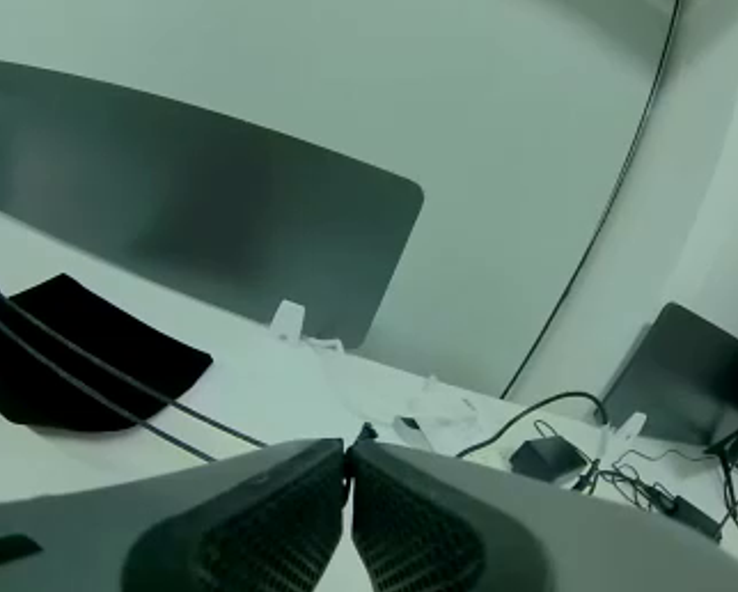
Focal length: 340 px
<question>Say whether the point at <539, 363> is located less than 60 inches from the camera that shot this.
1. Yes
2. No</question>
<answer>1</answer>
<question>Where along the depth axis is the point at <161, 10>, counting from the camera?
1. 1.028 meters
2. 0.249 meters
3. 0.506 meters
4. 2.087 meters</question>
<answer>3</answer>
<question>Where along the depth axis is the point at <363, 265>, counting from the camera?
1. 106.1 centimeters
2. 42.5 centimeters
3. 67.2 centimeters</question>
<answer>2</answer>
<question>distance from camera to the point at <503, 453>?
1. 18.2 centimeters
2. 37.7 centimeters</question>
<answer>2</answer>
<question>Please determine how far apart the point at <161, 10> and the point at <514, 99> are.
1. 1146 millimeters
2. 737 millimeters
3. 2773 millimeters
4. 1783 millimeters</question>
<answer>2</answer>
